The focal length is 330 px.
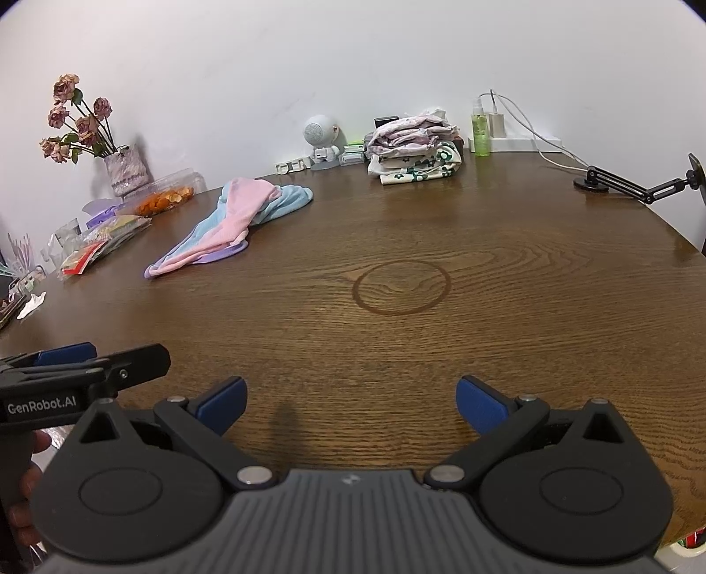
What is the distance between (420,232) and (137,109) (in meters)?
1.058

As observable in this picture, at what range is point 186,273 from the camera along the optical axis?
14.53 inches

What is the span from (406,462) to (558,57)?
0.845m

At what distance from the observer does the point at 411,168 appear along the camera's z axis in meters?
0.506

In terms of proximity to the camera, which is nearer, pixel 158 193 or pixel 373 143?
pixel 373 143

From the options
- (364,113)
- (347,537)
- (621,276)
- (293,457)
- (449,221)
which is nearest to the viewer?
(347,537)

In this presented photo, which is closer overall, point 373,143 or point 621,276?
point 621,276

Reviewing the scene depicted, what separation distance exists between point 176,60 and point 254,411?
1027 mm

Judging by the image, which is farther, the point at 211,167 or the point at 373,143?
the point at 211,167

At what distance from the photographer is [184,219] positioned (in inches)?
25.25

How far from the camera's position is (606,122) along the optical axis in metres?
0.528

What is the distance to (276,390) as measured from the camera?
19.2 cm

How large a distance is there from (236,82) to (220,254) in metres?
0.632

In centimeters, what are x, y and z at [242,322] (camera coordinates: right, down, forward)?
(-9.2, 1.9, 26.0)

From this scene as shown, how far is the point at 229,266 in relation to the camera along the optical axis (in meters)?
0.361

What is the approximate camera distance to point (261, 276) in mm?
320

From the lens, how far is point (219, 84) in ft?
2.327

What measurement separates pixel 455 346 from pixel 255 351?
0.447ft

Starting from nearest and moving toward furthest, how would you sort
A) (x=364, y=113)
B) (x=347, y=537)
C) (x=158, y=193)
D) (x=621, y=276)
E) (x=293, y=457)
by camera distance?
1. (x=347, y=537)
2. (x=293, y=457)
3. (x=621, y=276)
4. (x=364, y=113)
5. (x=158, y=193)

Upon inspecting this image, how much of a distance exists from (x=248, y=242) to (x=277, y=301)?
6.74 inches

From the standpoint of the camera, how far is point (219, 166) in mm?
857

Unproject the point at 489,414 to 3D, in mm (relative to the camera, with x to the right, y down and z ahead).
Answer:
(45, 38, 98)

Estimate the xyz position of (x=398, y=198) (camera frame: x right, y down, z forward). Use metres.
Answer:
(0.062, -0.139, 0.439)
